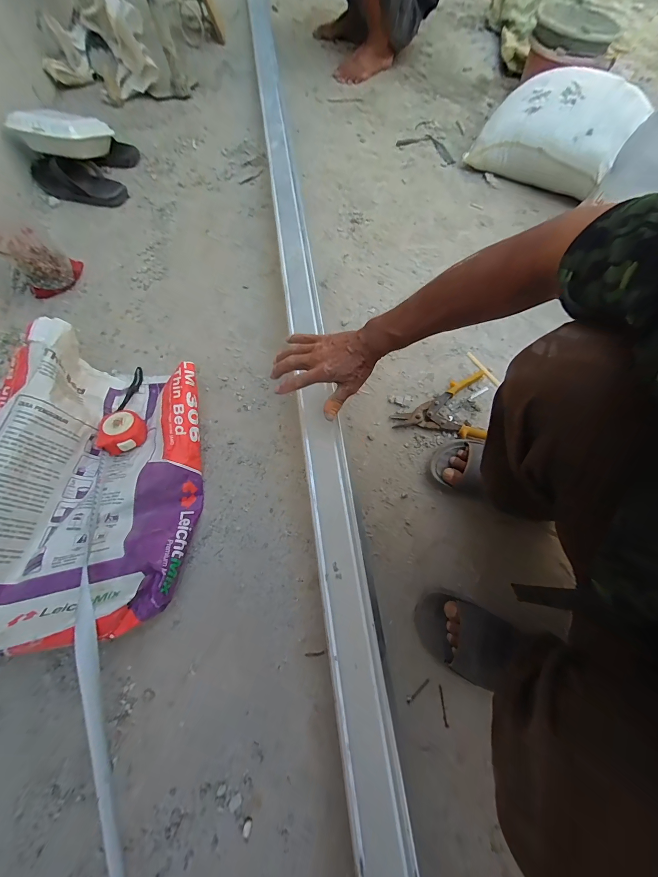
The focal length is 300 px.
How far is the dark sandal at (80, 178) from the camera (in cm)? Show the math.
Opposite edges: (31, 173), (127, 191)
Actual size ~ 26.4 cm
Apparent size = sqrt((127 - 31)**2 + (191 - 173)**2) = 98 px
Depth = focal length * actual size / apparent size = 300 * 26.4 / 98 = 80.8 cm
